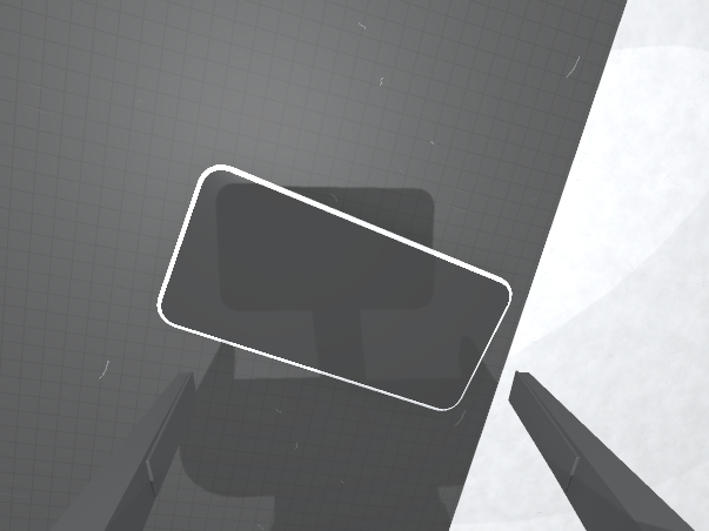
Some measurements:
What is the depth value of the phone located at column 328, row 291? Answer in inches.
around 6.7 inches

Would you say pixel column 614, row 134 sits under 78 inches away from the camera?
yes

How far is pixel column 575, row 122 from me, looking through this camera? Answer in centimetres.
around 18.0 centimetres

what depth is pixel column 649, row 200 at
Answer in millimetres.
around 1236 millimetres

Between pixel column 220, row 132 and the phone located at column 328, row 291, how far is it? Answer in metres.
around 0.080 metres

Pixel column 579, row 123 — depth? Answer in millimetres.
around 180 millimetres

